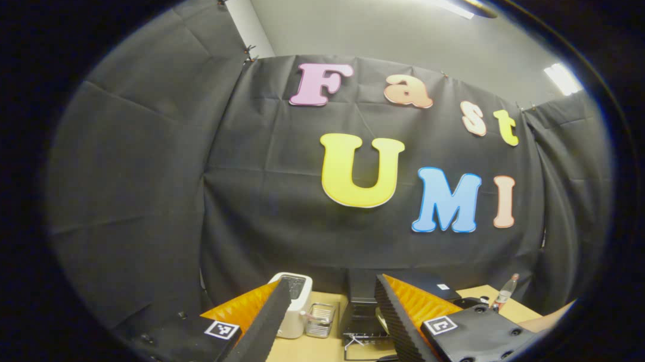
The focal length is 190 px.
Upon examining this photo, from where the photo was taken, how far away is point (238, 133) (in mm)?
781

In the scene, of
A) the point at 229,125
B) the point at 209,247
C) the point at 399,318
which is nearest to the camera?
the point at 399,318

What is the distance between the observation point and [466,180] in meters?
0.714

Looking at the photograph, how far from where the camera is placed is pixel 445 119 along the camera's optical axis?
769mm

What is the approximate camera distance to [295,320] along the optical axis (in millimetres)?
350

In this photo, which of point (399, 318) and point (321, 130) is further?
point (321, 130)

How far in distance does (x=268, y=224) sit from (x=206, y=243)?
1.034 ft

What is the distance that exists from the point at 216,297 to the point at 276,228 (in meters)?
0.547

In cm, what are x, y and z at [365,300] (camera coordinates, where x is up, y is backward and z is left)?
(-34.2, -38.2, -10.9)

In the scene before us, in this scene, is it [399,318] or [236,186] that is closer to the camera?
[399,318]

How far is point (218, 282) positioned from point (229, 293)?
81mm

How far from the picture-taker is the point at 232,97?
0.803 m

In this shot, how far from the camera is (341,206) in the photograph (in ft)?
2.393

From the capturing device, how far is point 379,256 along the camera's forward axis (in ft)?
2.272

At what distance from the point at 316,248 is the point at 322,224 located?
0.373 ft

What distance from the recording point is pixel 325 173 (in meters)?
0.754

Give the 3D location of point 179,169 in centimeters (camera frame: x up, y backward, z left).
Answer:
(5.6, -53.2, 50.0)

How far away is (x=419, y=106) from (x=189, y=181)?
1078mm

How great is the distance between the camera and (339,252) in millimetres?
703

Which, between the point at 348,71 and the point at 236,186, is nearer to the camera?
the point at 236,186

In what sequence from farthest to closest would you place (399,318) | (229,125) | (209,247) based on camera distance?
(229,125), (209,247), (399,318)

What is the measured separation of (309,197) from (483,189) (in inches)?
33.55

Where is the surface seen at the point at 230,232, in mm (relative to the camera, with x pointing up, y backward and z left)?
(-240, -713, 392)
